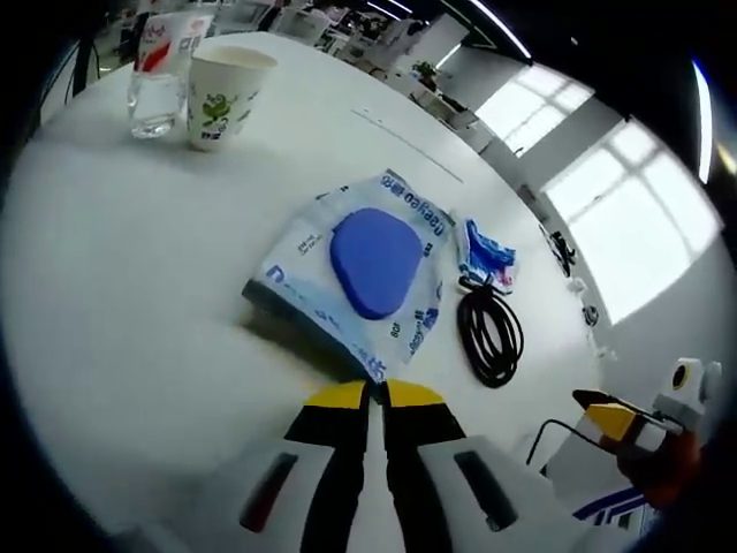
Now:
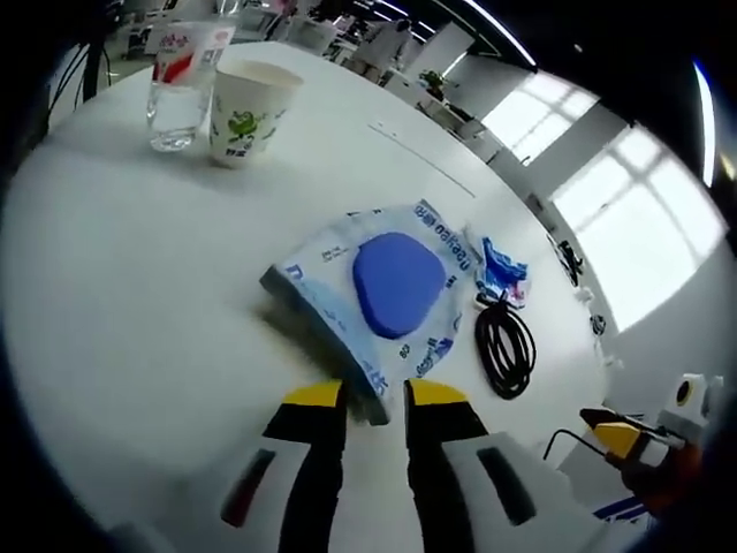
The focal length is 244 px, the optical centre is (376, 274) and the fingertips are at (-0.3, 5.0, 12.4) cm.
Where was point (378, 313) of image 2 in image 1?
[362, 296]
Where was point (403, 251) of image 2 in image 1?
[378, 227]
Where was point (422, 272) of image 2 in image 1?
[398, 246]
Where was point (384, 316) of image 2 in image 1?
[368, 298]
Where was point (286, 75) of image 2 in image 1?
[259, 57]
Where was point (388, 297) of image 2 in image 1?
[370, 278]
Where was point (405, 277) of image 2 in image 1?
[383, 255]
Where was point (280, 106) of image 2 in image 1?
[252, 88]
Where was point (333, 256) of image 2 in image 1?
[309, 247]
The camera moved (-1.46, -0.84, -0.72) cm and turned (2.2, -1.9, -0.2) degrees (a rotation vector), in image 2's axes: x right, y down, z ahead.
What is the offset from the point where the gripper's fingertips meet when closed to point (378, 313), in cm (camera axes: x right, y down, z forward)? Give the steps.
In image 1: (362, 296)
Lens distortion: small
Corrected for the turn = (362, 296) rotated by (-2.2, 1.9, 0.2) degrees = (370, 305)
Shift in x = 370 − 378 = -8 px, too small to triangulate
Depth ≈ 16.2 cm
Right of the camera = (x − centre x) × depth / focal length = (378 − 376) × 16.2 / 244 = 0.1 cm
Down from the camera = (y − centre y) × depth / focal length = (313 − 274) × 16.2 / 244 = 2.6 cm
Offset = (right, down, depth) − fingertips = (0.1, 2.6, 16.2) − (-0.3, 5.0, 12.4) = (0.4, -2.4, 3.8) cm
Is that point where the fingertips would close? no
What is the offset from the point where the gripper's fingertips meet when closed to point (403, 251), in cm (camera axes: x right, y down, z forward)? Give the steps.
In image 1: (378, 227)
Lens distortion: small
Corrected for the turn = (378, 227) rotated by (-2.2, 1.9, 0.2) degrees = (386, 237)
Shift in x = 386 − 403 = -17 px
Pixels from centre = 386 − 376 = 10 px
Depth = (focal length × move right − pixels from centre × move ahead) / shift = (244 × (-1.46) − 10 × (-0.72)) / (-17) = (-356.24 − (-7.2)) / (-17) = -349.04 / (-17) = 20.5 cm
Right of the camera = (x − centre x) × depth / focal length = (403 − 376) × 20.5 / 244 = 2.3 cm
Down from the camera = (y − centre y) × depth / focal length = (251 − 274) × 20.5 / 244 = -1.9 cm
Offset = (right, down, depth) − fingertips = (2.3, -1.9, 20.5) − (-0.3, 5.0, 12.4) = (2.6, -6.9, 8.1) cm
Is that point where the fingertips would close? no
